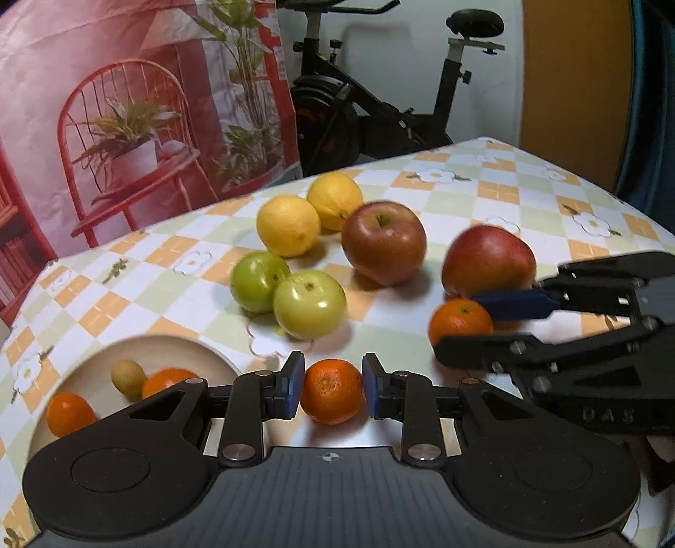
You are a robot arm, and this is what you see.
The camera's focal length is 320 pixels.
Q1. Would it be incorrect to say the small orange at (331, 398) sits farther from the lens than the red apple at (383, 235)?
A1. Yes.

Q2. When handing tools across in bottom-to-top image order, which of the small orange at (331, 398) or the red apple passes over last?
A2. The red apple.

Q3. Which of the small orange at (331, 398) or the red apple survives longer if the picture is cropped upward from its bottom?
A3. The red apple.

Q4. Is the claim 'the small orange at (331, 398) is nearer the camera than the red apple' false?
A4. No.

